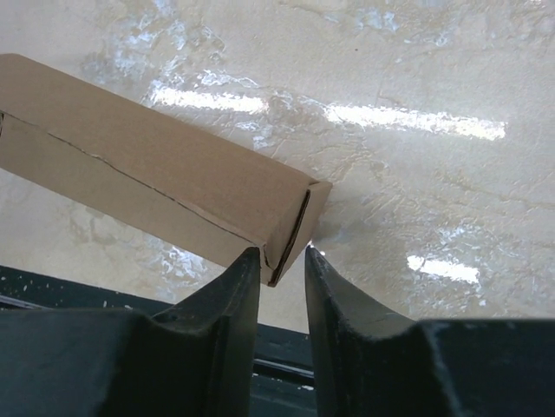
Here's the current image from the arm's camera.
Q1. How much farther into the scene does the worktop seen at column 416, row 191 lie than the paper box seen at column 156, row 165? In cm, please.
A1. 6.8

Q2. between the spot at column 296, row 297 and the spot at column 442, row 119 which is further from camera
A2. spot at column 296, row 297

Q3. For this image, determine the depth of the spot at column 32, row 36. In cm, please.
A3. 28.4

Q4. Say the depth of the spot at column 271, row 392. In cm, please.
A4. 26.9

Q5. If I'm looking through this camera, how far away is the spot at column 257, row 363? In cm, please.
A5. 27.4

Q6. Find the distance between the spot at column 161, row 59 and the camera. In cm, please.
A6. 26.1

